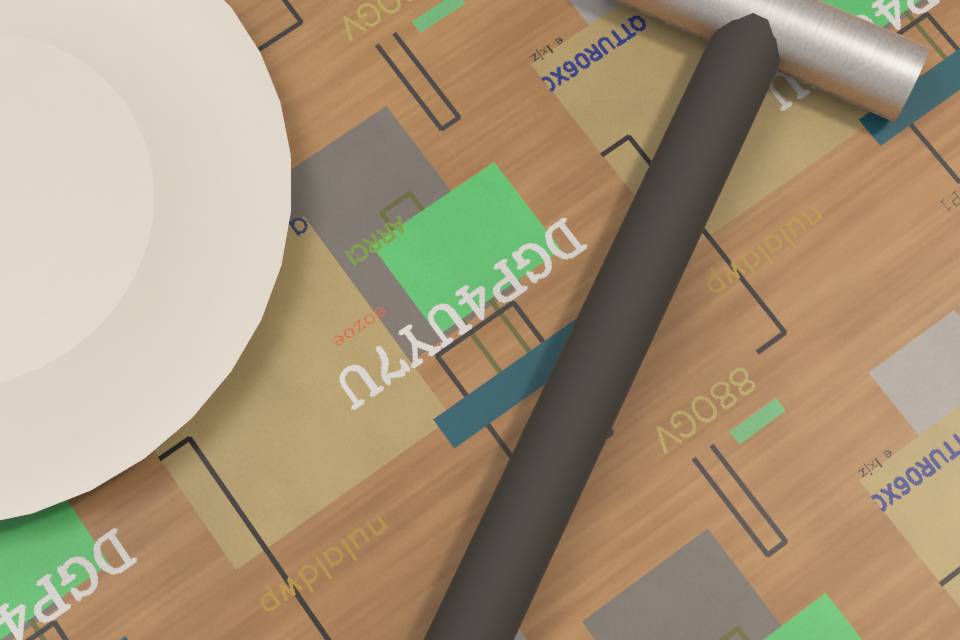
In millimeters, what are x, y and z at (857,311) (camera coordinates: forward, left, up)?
(549, -125, 3)

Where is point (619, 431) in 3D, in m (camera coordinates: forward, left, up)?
(0.538, -0.045, -0.036)

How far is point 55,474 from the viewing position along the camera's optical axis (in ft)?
1.702

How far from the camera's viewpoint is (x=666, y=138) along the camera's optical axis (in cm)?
54.4

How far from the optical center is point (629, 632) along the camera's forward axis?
521mm

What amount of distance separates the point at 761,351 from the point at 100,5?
25.1 centimetres

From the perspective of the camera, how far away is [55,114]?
1.840ft

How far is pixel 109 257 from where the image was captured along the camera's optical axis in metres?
0.548

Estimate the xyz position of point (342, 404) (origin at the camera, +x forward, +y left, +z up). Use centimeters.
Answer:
(53.9, 4.5, -2.7)

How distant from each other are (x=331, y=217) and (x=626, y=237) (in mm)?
100

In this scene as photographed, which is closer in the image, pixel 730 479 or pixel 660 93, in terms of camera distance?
pixel 730 479

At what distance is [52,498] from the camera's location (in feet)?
1.692

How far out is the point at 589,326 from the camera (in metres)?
0.523

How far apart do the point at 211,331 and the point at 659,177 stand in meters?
0.152

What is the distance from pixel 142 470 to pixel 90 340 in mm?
46

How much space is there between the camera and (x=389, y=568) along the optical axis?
20.70 inches

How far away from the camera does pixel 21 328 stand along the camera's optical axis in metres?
0.541

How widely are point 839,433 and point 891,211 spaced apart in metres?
0.079

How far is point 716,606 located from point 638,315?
3.73 inches
